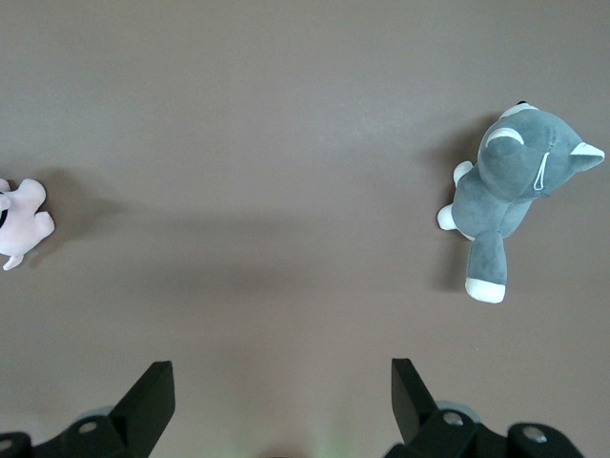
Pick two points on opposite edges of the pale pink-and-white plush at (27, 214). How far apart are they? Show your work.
Real size ≈ 11.6 cm
Opposite edges: (27, 178), (27, 252)
Size in the image = 252 - 178 = 74 px
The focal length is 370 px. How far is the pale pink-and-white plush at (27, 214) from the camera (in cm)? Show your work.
Depth = focal length * real size / size in the image = 370 * 11.6 / 74 = 58.0 cm
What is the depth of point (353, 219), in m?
0.60
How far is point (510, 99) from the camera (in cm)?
56.4
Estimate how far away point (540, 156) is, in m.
0.43
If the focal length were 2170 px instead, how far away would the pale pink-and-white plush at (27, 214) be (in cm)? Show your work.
Depth = focal length * real size / size in the image = 2170 * 11.6 / 74 = 340.2 cm
